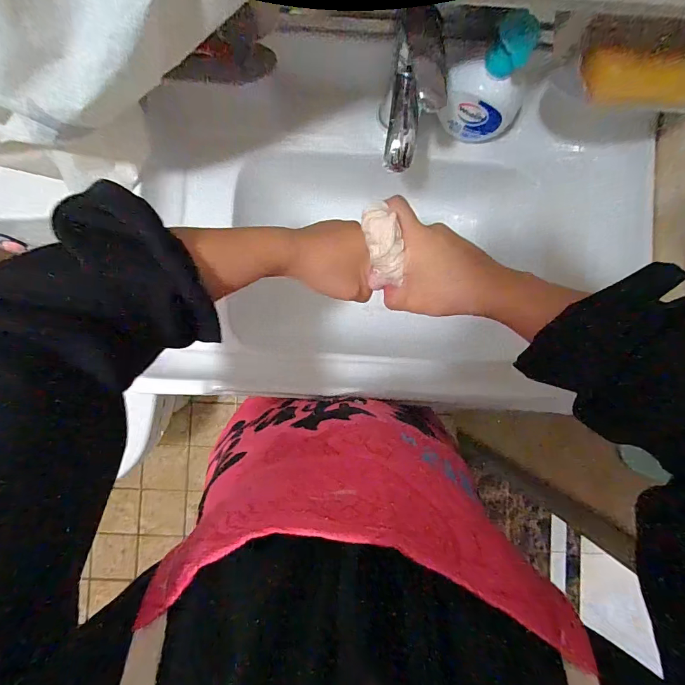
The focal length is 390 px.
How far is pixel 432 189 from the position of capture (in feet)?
2.028

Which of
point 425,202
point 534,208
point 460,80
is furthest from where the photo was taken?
point 425,202

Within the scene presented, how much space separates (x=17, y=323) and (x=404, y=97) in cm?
44.7

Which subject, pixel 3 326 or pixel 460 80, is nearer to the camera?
pixel 3 326

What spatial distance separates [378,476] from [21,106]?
0.406 meters

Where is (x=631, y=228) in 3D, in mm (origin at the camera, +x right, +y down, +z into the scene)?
(392, -155, 527)

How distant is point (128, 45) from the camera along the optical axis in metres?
0.270

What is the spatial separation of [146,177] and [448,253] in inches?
16.60

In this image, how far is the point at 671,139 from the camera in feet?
1.663

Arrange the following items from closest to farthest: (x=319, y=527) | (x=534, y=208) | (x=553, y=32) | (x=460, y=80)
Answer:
(x=319, y=527)
(x=553, y=32)
(x=460, y=80)
(x=534, y=208)

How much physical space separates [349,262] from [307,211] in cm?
30.7

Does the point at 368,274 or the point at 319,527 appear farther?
the point at 368,274

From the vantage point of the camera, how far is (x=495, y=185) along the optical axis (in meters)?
0.585

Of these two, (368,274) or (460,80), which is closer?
(368,274)

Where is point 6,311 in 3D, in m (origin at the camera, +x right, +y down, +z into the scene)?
(-0.178, -0.017, 0.206)

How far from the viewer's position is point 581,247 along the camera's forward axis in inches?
21.76

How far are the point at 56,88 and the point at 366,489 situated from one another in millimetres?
374

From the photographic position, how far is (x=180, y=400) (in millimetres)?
1394

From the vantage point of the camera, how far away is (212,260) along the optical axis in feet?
0.924

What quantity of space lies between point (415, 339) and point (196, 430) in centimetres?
94.1

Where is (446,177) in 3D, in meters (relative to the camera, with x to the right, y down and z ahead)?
(0.163, -0.257, 0.606)

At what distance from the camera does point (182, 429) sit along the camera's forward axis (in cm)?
129.5

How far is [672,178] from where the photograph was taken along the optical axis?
0.513 m
